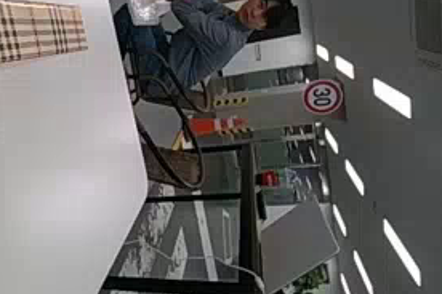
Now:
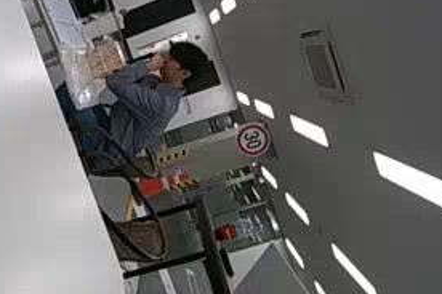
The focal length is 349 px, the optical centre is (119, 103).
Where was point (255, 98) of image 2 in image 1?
[336, 54]
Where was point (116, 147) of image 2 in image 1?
[171, 76]
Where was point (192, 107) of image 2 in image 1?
[263, 55]
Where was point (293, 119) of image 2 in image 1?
[376, 82]
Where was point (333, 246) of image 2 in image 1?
[385, 222]
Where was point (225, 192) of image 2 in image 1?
[278, 147]
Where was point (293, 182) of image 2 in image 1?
[358, 151]
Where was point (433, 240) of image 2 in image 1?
out of view
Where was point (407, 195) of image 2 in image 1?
out of view
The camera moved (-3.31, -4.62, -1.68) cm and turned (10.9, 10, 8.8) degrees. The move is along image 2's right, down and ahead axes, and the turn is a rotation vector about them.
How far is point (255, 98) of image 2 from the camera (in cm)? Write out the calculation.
In image 1: (336, 54)
Lens distortion: small
Without the rotation = (336, 54) rotated by (-10.9, -10, -8.8) degrees = (253, 97)
Shift in x = 253 - 255 = -2 px, too small to triangulate
Estimated depth ≈ 766.5 cm
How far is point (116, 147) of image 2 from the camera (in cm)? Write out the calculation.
In image 1: (171, 76)
Lens distortion: small
Without the rotation = (171, 76) rotated by (-10.9, -10, -8.8) degrees = (110, 140)
Shift in y = 140 - 147 = -7 px, too small to triangulate
Estimated depth ≈ 181.8 cm
